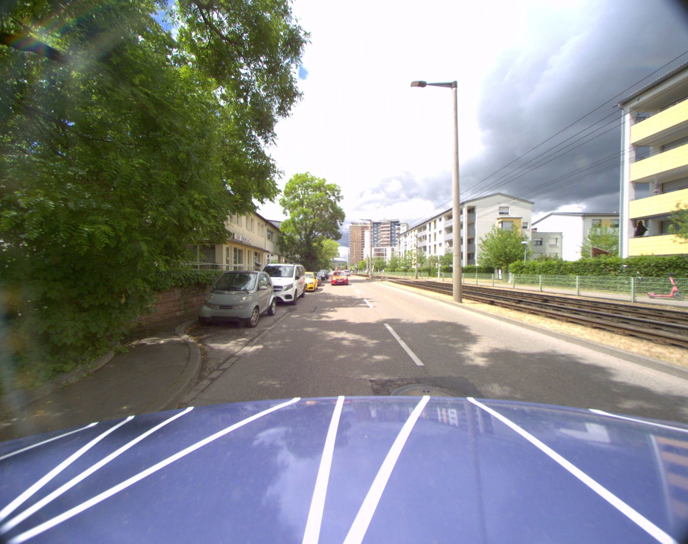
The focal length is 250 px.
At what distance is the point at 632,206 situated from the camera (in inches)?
727

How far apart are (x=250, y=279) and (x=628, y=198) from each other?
87.8 feet

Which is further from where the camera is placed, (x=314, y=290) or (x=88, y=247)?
(x=314, y=290)

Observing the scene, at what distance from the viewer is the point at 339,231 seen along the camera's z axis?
3347 centimetres

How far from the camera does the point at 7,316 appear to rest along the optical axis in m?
2.73

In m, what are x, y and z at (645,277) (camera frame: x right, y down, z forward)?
(17.85, 0.33, 15.07)

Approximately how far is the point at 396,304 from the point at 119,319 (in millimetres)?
9940

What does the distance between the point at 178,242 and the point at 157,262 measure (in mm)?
699

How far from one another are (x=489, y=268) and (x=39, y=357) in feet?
150

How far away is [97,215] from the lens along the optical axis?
102 inches

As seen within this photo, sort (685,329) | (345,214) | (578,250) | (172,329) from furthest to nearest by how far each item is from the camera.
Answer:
(578,250) > (345,214) > (685,329) > (172,329)

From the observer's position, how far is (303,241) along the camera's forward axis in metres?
31.8

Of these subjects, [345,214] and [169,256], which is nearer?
[169,256]

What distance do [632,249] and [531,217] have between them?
3024 cm

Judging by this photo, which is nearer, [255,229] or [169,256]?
[169,256]

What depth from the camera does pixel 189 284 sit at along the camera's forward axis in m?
7.71

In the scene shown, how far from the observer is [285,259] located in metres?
37.3

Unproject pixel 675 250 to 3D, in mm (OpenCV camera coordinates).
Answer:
(21023, -1390, 16143)

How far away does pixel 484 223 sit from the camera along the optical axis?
147ft

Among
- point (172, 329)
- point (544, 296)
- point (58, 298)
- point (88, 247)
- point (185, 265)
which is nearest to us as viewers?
point (88, 247)

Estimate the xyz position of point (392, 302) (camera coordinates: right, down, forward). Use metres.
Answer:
(2.41, 1.53, 12.46)

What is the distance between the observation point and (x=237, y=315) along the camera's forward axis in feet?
21.6

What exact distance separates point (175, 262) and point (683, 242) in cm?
2181
